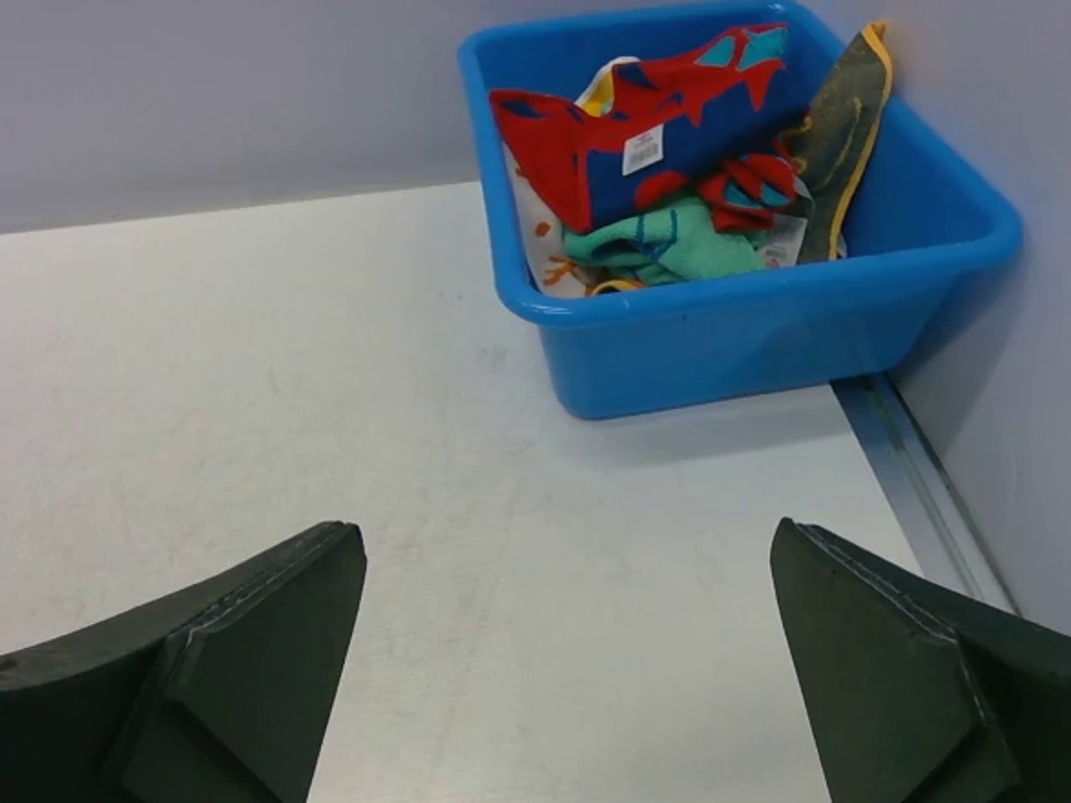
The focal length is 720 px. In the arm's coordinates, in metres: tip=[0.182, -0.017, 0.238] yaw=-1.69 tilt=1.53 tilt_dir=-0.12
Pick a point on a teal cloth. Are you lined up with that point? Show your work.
Teal cloth: pixel (670, 245)
Going straight down, the gripper lands at: (580, 792)
Offset right in the image ~ 0.066 m
Offset up in the image ~ 0.321 m
Image right, in the arm's axes = (cos(yaw), sin(yaw)) = (cos(-1.69), sin(-1.69)) = (-0.119, -0.993)
Image up, in the arm's axes = (-sin(yaw), cos(yaw)) = (0.993, -0.119)
Move = offset right * image right + offset up * image up = 0.066 * (-0.119, -0.993) + 0.321 * (0.993, -0.119) = (0.311, -0.104) m
Target = tip + move = (0.182, -0.017) + (0.311, -0.104) = (0.493, -0.121) m
Length of the move = sqrt(0.311**2 + (-0.104)**2) = 0.328 m
Lined up (within 0.02 m)? 0.328 >= 0.02, so no
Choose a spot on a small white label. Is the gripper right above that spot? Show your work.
Small white label: pixel (646, 146)
Going straight down, the gripper lands at: (580, 792)
Offset right in the image ~ 0.053 m
Offset up in the image ~ 0.387 m
Image right, in the arm's axes = (cos(yaw), sin(yaw)) = (cos(-1.69), sin(-1.69)) = (-0.119, -0.993)
Image up, in the arm's axes = (-sin(yaw), cos(yaw)) = (0.993, -0.119)
Move = offset right * image right + offset up * image up = 0.053 * (-0.119, -0.993) + 0.387 * (0.993, -0.119) = (0.378, -0.099) m
Target = tip + move = (0.182, -0.017) + (0.378, -0.099) = (0.560, -0.116) m
Length of the move = sqrt(0.378**2 + (-0.099)**2) = 0.391 m
Lined up (within 0.02 m)? 0.391 >= 0.02, so no
